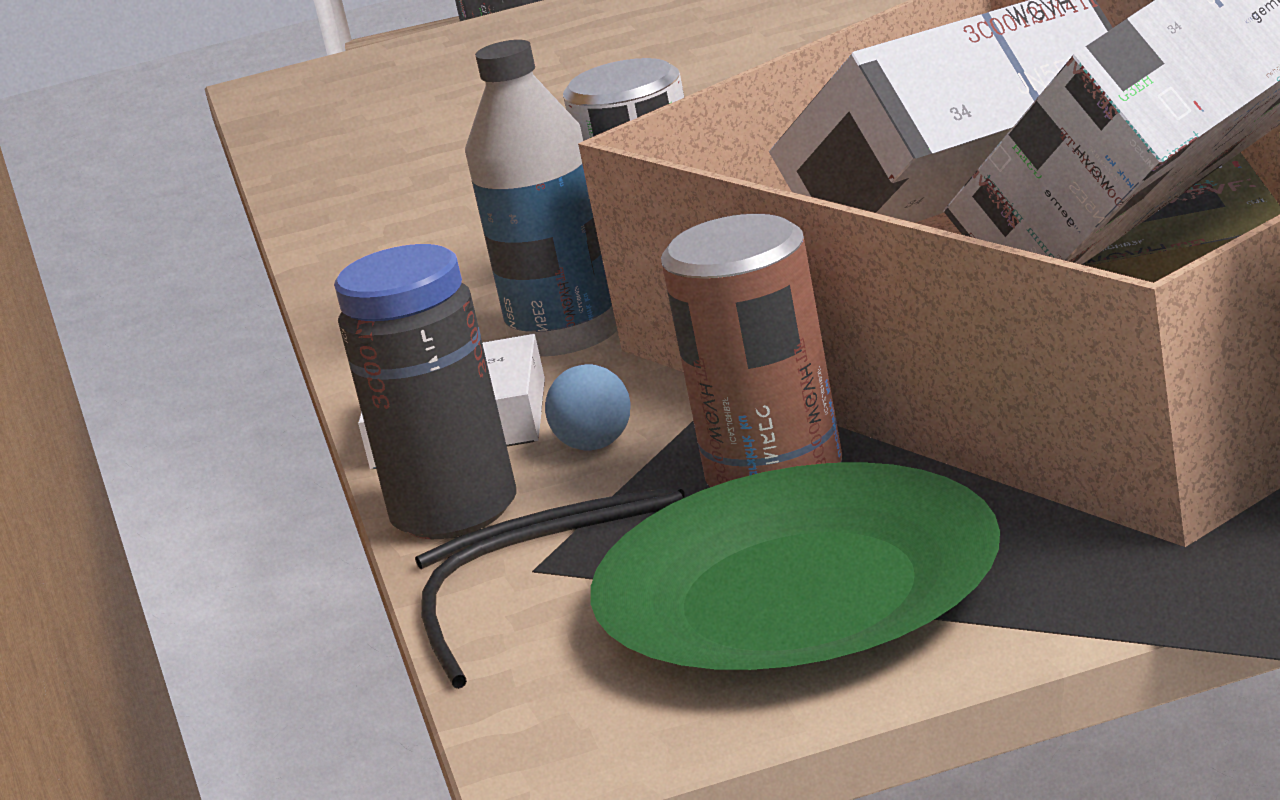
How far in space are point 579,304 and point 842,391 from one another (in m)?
0.208

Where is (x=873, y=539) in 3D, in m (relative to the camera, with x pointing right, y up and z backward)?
(0.103, -0.062, -1.163)

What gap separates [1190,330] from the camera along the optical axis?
1.083 meters

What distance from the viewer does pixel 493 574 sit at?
1.212 metres

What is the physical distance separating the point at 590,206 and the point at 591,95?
0.066m

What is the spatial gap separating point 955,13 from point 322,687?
1.689m

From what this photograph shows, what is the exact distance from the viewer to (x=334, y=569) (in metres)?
3.274

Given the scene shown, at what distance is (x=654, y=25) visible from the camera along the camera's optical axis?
1.969 metres

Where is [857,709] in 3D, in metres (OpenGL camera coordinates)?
(0.087, -0.124, -1.047)

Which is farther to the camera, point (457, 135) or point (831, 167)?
point (457, 135)

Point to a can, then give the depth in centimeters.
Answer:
(750, 346), 118.6 centimeters

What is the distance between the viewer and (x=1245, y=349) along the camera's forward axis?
3.633 feet

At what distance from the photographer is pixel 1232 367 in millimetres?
1105

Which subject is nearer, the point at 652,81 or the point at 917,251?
the point at 917,251

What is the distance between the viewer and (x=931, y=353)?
120.0cm

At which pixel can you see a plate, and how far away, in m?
[794, 566], 1.154 m

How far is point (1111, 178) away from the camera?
43.86 inches

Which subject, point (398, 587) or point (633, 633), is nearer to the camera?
point (633, 633)

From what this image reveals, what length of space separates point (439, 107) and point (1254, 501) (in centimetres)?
89.3
